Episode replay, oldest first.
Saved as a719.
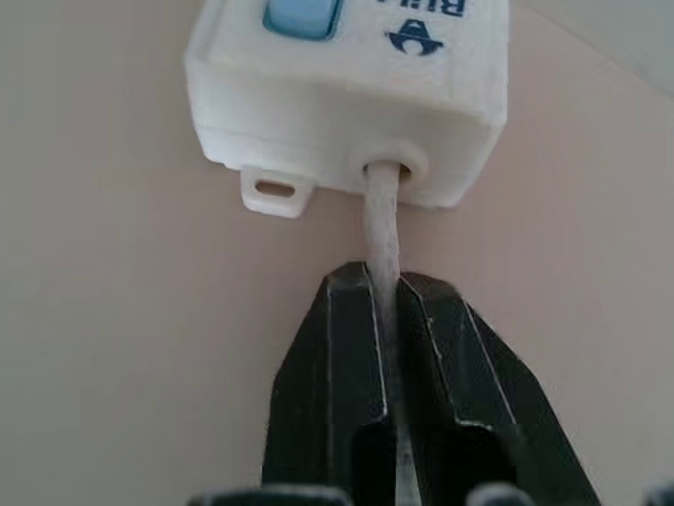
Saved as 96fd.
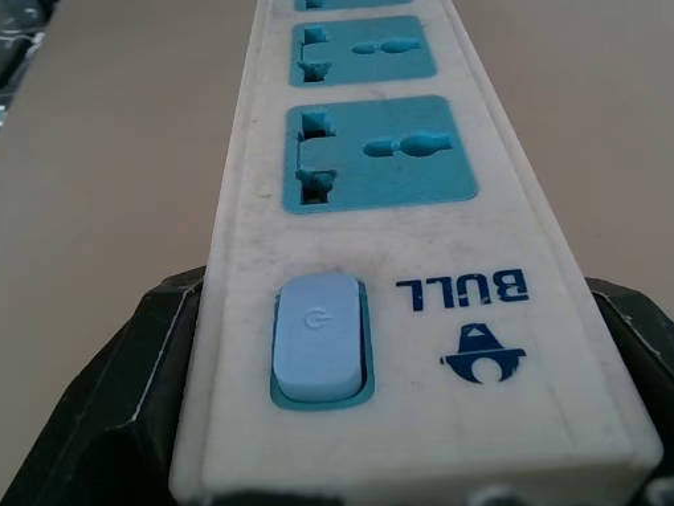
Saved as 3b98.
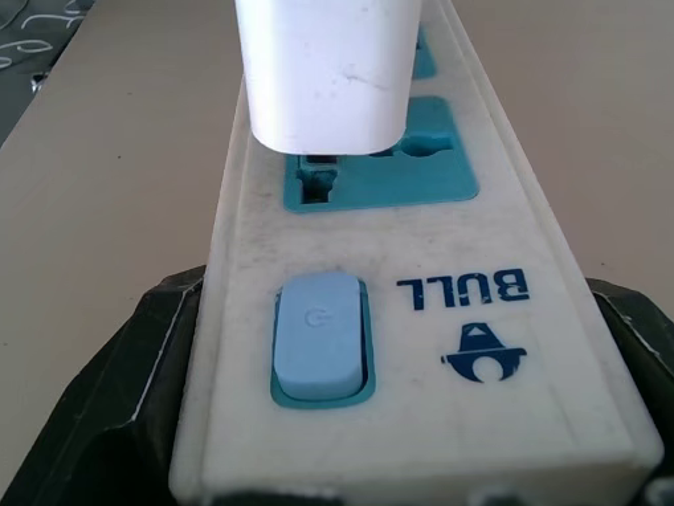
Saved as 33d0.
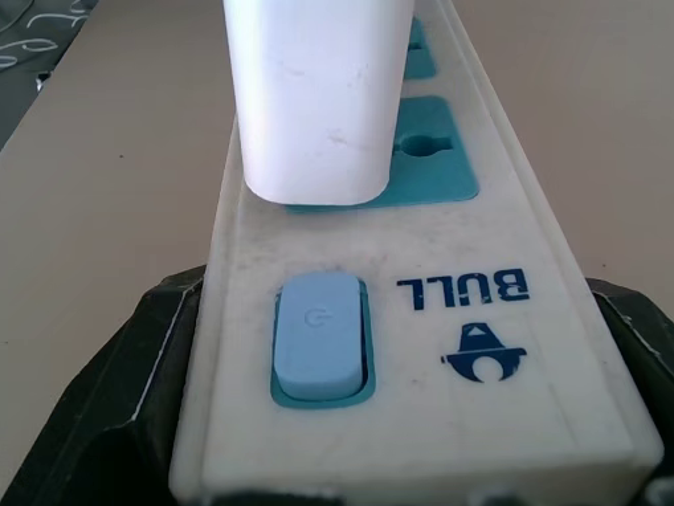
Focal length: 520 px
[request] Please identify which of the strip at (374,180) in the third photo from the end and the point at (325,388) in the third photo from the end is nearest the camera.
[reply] point at (325,388) in the third photo from the end
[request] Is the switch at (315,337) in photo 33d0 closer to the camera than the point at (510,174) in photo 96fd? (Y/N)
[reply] Y
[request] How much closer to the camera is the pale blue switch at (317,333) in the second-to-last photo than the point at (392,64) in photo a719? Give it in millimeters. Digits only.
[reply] 29
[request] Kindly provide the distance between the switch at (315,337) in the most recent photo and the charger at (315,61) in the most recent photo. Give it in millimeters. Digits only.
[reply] 36
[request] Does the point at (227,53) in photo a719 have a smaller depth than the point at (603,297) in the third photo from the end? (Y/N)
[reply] N
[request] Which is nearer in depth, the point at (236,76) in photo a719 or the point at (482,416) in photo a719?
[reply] point at (482,416) in photo a719
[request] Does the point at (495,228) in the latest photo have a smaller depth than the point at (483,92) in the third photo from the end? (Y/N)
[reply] Y
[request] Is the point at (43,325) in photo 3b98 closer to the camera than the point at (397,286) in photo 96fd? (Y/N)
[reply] N
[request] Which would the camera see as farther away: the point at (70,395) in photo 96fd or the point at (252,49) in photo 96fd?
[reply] point at (252,49) in photo 96fd
